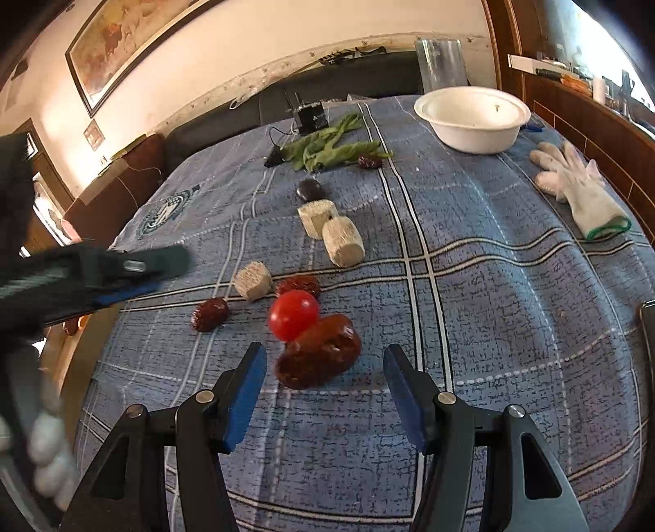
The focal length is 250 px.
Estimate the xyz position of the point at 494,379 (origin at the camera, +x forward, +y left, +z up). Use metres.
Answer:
(0.099, -0.087, -0.049)

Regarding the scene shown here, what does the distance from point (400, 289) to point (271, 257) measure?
10.9 centimetres

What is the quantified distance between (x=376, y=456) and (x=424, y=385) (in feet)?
0.162

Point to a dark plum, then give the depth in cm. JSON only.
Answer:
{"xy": [310, 189], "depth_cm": 22.5}

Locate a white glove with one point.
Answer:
(581, 192)

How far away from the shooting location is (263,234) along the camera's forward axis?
22.2 centimetres

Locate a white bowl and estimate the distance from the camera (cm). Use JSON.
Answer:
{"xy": [473, 118], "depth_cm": 24.3}

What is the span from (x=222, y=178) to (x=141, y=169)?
148.6cm

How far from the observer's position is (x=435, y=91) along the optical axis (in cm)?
24.6

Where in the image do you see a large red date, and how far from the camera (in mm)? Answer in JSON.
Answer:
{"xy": [319, 357], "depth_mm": 114}

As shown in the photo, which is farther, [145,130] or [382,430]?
[145,130]

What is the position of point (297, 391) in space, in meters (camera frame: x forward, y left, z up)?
(0.129, 0.014, -0.060)

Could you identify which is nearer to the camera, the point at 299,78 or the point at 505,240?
the point at 505,240

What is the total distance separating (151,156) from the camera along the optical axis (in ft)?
4.269

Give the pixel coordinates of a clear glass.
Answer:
(441,65)

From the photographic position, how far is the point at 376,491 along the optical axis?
3.30 inches

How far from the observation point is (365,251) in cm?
18.0

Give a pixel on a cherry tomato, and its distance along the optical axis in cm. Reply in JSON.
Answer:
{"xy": [293, 314], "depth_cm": 13.2}

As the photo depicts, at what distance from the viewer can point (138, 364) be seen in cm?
17.3

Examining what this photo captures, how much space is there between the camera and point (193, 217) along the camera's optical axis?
318mm

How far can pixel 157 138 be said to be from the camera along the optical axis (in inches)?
52.95

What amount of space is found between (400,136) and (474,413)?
34.1 centimetres
